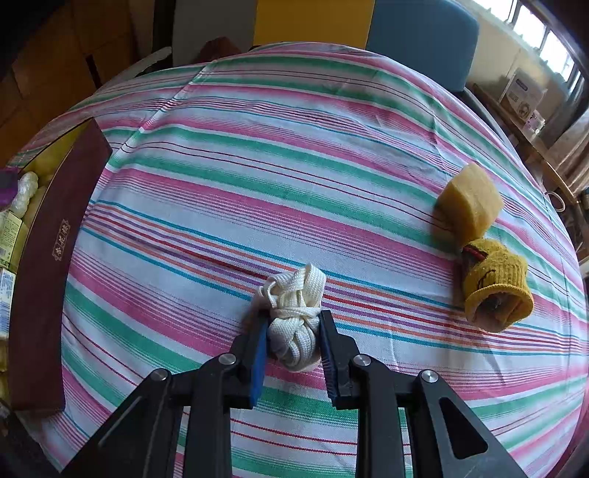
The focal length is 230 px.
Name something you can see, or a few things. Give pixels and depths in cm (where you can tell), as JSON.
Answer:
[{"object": "yellow sponge", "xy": [469, 200], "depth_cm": 14.0}, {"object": "striped tablecloth", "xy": [258, 166], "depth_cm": 17.3}, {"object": "rolled yellow knit glove", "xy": [495, 289]}]

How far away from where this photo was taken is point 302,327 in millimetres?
106

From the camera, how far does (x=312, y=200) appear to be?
163 mm

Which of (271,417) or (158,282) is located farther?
(158,282)

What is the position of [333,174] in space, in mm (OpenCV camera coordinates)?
(33, -69, 176)

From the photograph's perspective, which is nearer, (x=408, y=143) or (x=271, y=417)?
(x=271, y=417)

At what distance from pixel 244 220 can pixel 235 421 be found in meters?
0.128

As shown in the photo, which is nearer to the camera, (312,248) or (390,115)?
(312,248)

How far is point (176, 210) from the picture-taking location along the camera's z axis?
0.490 ft

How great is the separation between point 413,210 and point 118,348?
0.803 feet

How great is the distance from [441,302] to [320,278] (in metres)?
0.099

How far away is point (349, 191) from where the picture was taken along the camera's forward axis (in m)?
0.170

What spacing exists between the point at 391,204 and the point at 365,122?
0.116 m

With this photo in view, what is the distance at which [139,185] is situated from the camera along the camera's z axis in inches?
6.13

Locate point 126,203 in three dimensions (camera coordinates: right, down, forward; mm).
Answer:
(-139, -44, 147)

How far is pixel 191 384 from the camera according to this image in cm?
6.7

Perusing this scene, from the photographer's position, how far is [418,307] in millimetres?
135

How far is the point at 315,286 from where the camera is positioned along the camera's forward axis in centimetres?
11.4
